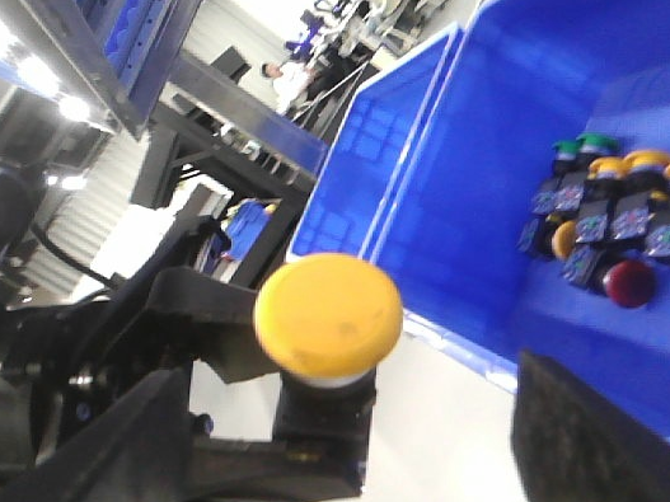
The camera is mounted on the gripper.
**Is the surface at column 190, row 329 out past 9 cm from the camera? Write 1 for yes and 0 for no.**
1

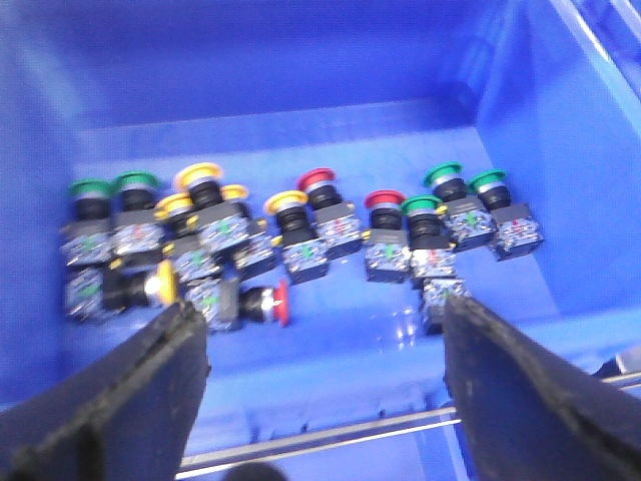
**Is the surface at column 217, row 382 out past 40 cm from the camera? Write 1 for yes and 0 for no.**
0

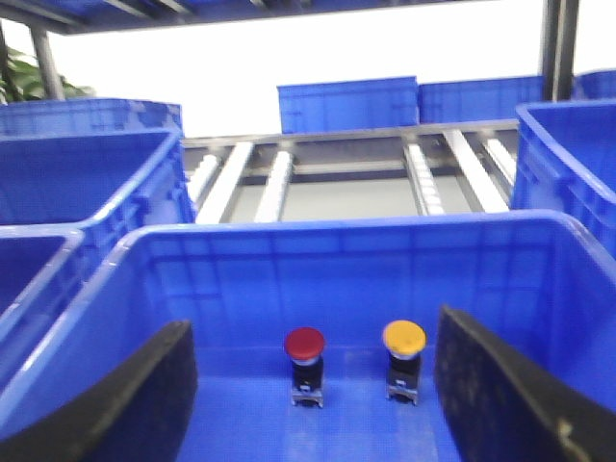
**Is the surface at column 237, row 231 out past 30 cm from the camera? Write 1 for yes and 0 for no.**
1

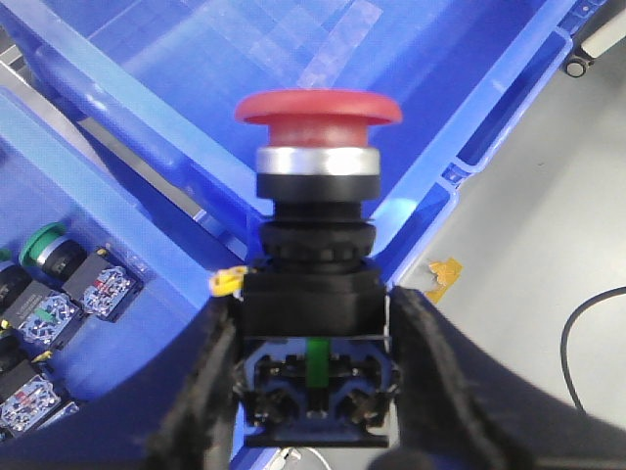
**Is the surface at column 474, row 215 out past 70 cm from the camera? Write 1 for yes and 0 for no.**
1

